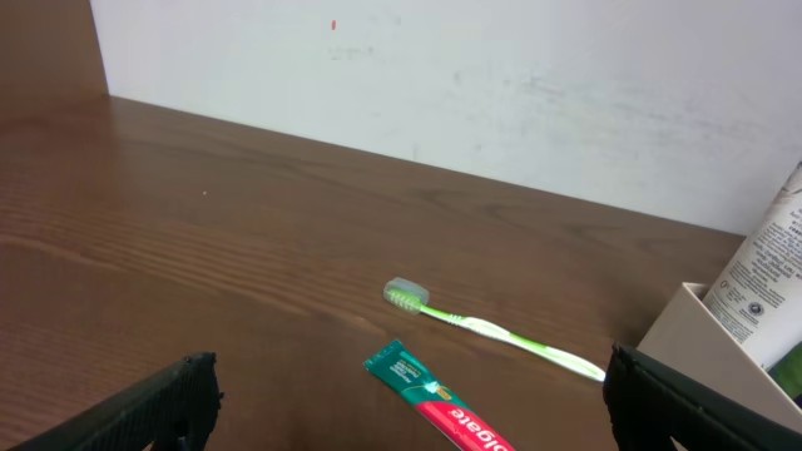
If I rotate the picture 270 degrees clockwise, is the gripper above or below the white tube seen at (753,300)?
below
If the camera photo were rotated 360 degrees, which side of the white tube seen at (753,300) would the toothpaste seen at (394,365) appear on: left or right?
left
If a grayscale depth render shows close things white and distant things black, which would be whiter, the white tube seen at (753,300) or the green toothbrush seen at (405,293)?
the white tube
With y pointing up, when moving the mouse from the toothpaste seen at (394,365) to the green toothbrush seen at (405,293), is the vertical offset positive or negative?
positive
